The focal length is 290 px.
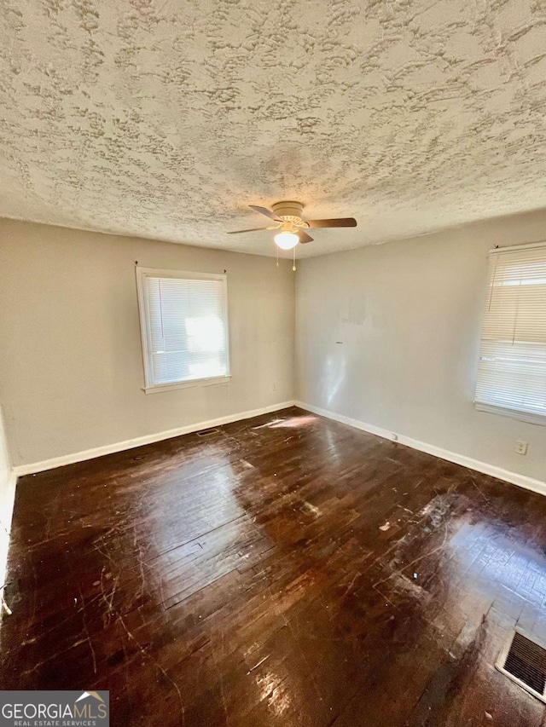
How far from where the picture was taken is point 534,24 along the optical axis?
86 cm

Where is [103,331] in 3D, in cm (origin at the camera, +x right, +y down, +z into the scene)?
(-184, -35, 318)

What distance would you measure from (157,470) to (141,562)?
119cm

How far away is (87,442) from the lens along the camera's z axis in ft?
10.5

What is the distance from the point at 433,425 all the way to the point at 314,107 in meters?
3.19

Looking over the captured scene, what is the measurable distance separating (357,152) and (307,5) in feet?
2.74

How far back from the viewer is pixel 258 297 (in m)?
4.38

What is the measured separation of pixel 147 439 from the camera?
141 inches

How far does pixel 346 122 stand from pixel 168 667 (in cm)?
258

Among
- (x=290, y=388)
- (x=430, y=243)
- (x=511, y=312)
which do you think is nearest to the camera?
(x=511, y=312)

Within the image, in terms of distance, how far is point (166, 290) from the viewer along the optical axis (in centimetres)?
351

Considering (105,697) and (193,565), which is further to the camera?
(193,565)

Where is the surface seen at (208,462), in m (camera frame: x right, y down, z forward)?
(-0.70, 1.07, 3.17)

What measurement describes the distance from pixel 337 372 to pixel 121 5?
12.9 feet

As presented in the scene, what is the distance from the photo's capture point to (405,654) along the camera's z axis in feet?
4.55

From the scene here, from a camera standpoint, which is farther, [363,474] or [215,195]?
[363,474]

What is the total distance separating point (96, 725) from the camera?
114 centimetres

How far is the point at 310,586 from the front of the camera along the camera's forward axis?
1.73 metres

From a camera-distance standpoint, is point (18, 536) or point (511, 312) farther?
point (511, 312)

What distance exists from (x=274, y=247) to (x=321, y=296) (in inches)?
41.0

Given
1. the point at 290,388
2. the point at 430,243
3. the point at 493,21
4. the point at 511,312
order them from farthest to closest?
the point at 290,388 > the point at 430,243 > the point at 511,312 > the point at 493,21

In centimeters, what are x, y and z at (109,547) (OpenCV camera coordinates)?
(-112, 126, 201)

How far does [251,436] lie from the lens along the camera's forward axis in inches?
150
